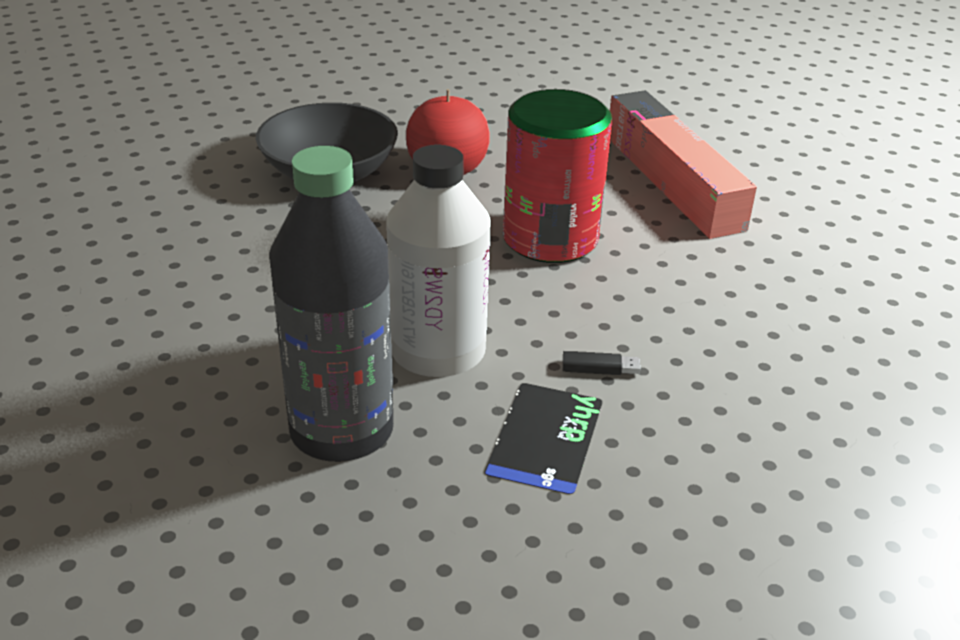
**In terms of depth, which comes first from the camera: the can at <555, 174> or the bowl at <328, 129>?**
The can

**which is nearer, the bottle at <332, 314> or the spot at <123, 95>**
The bottle at <332, 314>

**How far apart, point to point, are the can at <555, 174> and the bowl at <328, 129> in cm?**
Approximately 26.5 cm

**Quick one: depth of the spot at <733, 366> in cm?**
Approximately 70.5 cm

**Give me the difference in range between the spot at <296, 85> and the spot at <475, 354>, the first being farther. I need it in cm.**
Approximately 33.8 cm

**If I'm looking through this camera, how far away is the spot at <710, 223> in cm?**
Approximately 82.2 cm

**How long would a straight line from the bottle at <332, 314> to the spot at <123, 95> be in cm?**
Approximately 55.5 cm

**Judge whether the spot at <221, 308> lies more than 30 cm away from the camera. Return a boolean.**
True

